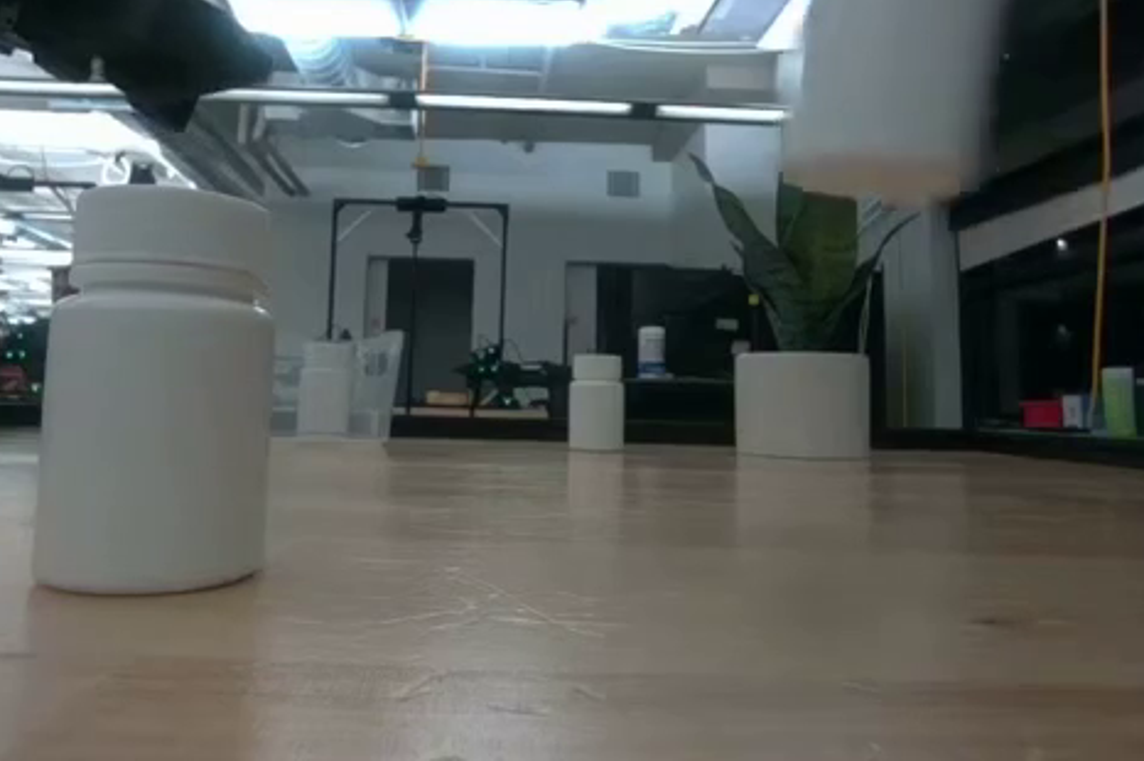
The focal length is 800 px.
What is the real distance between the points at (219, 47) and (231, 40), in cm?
0.7
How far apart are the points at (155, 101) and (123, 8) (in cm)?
6.9
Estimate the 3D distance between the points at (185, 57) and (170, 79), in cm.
1.3
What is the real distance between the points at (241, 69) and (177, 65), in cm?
3.5
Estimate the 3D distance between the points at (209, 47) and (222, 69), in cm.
3.5
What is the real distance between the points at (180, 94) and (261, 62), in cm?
4.9
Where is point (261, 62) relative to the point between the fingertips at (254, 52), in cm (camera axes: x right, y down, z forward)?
-0.1, -0.1, 1.5
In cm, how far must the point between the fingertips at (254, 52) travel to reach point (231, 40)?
1.9
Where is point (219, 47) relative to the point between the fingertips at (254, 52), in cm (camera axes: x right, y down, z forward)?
-1.0, 0.3, -1.6
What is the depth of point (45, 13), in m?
0.32
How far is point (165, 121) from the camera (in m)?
0.43
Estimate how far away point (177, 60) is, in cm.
37.8
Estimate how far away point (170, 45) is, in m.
0.33
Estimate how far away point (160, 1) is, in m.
0.33
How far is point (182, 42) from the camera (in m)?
0.33
